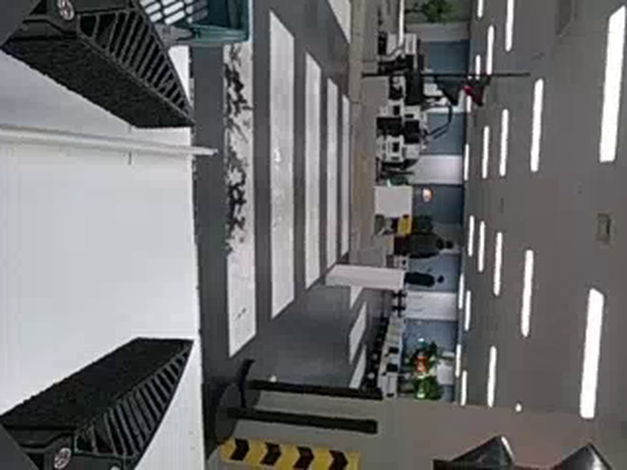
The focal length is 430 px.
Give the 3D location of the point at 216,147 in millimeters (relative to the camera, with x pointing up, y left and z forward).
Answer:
(473, 519, 2337)

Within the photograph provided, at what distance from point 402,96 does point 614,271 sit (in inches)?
246.84

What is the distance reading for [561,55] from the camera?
4.815 m

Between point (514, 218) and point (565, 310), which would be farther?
point (514, 218)

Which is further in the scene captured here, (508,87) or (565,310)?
(508,87)

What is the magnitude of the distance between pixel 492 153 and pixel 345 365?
18.708ft

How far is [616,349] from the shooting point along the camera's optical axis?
127.78 inches

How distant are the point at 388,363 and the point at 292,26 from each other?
791.0 cm

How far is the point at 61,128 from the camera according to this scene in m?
0.447

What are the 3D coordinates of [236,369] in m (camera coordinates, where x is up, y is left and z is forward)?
(-0.833, 0.473, 2.670)

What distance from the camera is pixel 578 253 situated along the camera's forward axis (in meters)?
4.126

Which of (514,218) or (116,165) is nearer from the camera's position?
(116,165)

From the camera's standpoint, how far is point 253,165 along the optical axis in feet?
9.318

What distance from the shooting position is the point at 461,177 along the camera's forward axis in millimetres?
12518

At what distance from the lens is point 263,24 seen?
9.552 ft

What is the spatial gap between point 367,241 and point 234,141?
5337 millimetres

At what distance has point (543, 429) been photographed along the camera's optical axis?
8.249 feet
